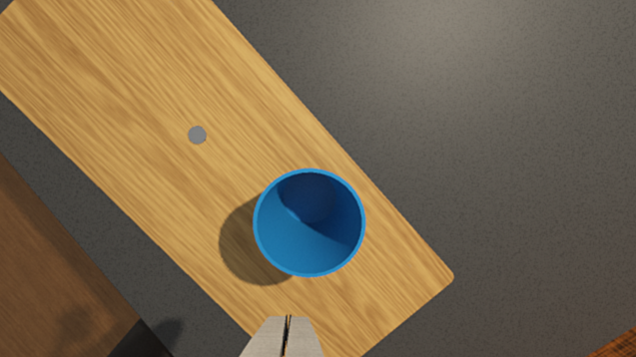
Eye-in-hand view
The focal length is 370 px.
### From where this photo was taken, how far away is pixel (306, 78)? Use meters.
0.371 m

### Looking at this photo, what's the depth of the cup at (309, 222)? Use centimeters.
38.9 cm

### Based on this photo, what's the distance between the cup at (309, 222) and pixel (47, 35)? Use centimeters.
31.3 cm

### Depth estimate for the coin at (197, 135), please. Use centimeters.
37.4 cm

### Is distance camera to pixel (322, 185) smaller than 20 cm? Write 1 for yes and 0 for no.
0

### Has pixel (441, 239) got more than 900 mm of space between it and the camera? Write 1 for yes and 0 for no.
0

